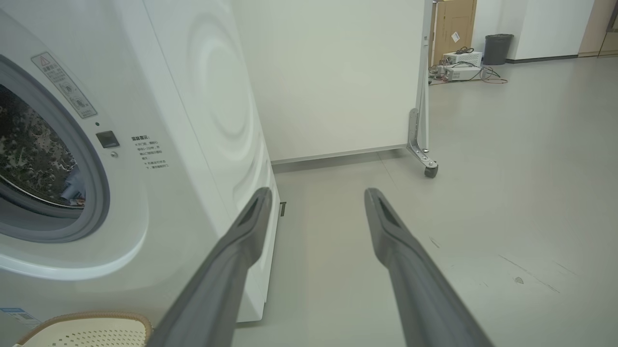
Distance from camera: which is greater, the surface at [423, 56] or the surface at [213, 88]? Reply in plain English.
Looking at the surface at [423, 56] and the surface at [213, 88], the one further back is the surface at [423, 56].
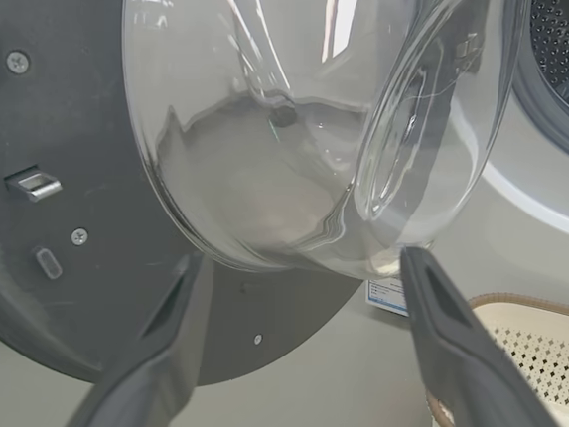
Distance from camera: which is greater, the surface at [206, 405] or the surface at [123, 9]? Reply in plain English.
Looking at the surface at [206, 405] and the surface at [123, 9], the one further back is the surface at [206, 405].
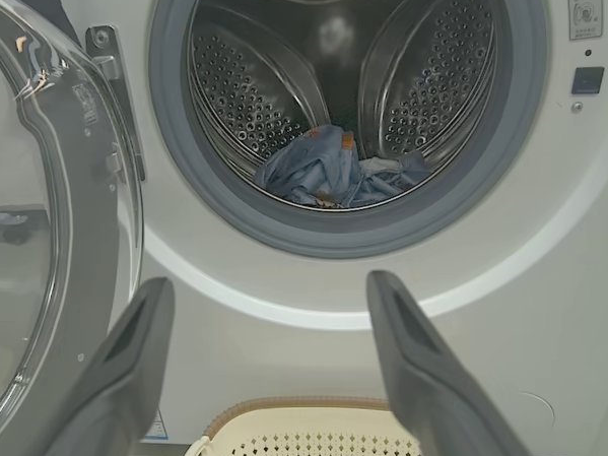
Distance from camera: which is greater, the surface at [186, 395] or the surface at [91, 36]? Reply in plain English.
Looking at the surface at [186, 395] and the surface at [91, 36], the one further back is the surface at [186, 395].
